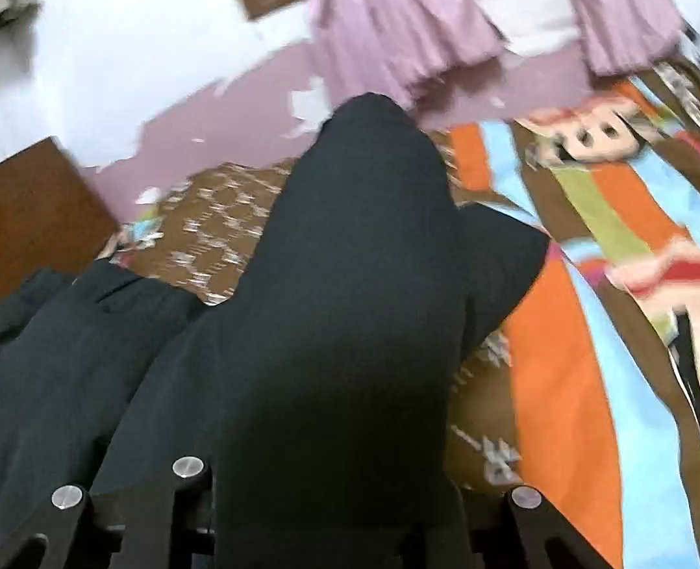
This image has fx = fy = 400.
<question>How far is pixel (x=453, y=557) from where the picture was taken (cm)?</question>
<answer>5.5 cm</answer>
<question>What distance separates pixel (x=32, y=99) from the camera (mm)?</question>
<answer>1027 mm</answer>
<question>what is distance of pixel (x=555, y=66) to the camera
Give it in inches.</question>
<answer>33.6 in</answer>
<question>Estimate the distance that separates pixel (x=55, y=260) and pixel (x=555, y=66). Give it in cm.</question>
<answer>160.6 cm</answer>
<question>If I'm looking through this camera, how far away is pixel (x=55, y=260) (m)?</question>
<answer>1.040 m</answer>
